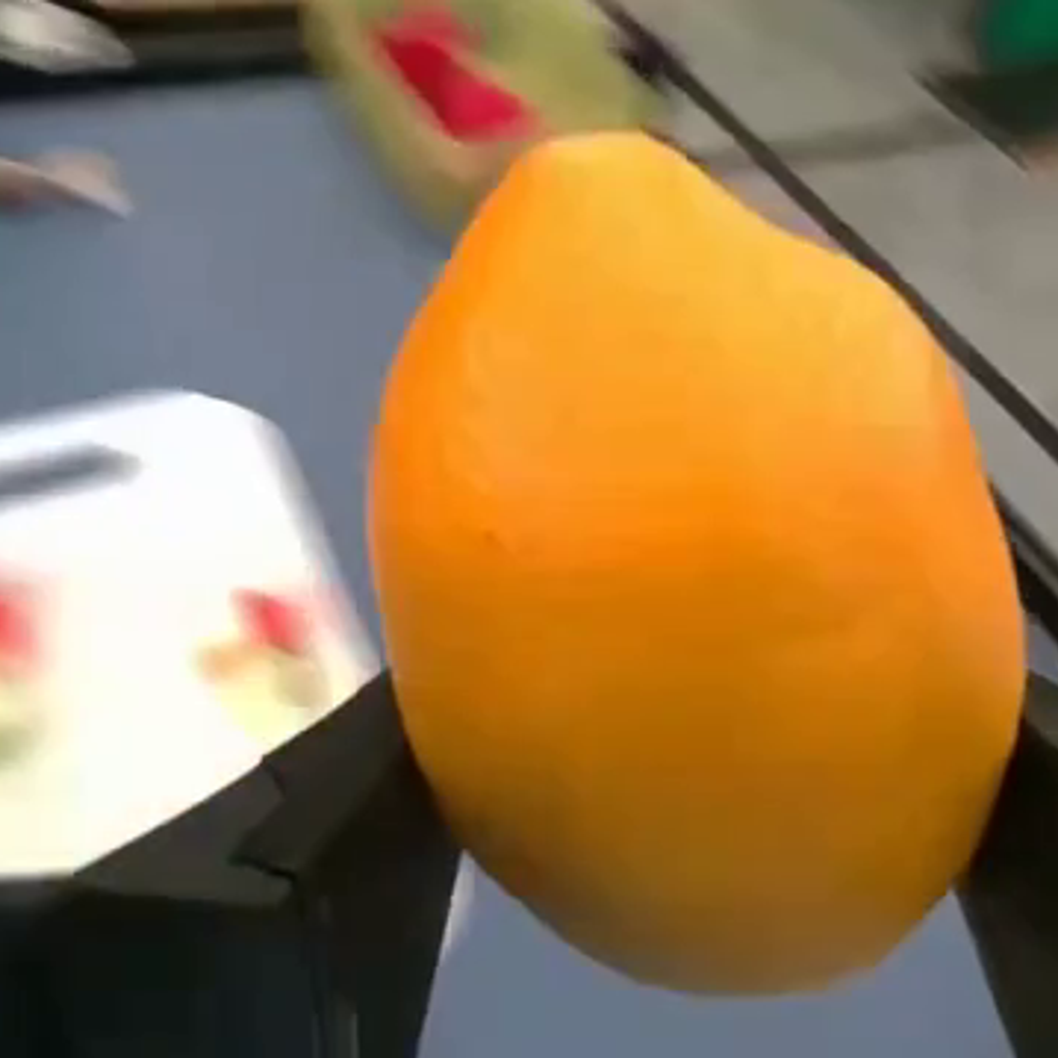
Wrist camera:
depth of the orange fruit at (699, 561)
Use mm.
67 millimeters
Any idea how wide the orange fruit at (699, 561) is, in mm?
59 millimeters
